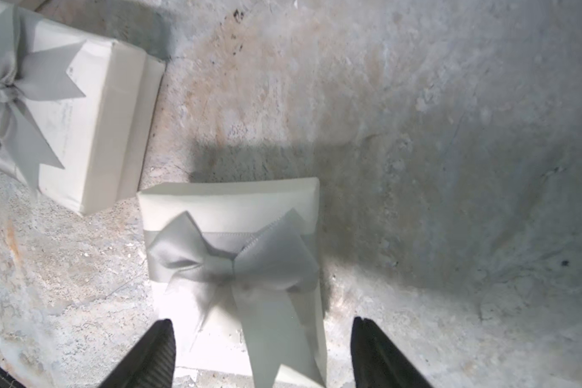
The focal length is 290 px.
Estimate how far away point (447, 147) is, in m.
0.121
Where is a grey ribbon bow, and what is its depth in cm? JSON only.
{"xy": [9, 143], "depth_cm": 13.0}
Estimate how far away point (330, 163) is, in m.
0.134
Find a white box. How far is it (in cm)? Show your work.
Pixel: (95, 128)
Endpoints: (55, 200), (92, 34)
Span in pixels = sqrt((92 - 55)**2 + (200 - 34)**2) = 170 px
True span ~ 7.0 cm
Depth = focal length * true span / span in pixels = 290 * 7.0 / 170 = 11.9 cm
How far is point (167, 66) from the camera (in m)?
0.151
